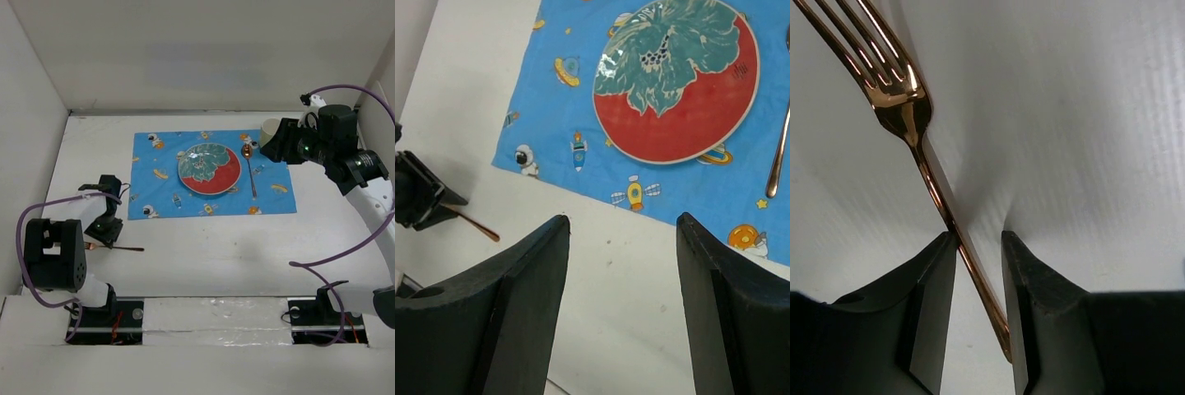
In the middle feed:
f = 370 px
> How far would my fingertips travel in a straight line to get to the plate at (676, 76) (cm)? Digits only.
35.1
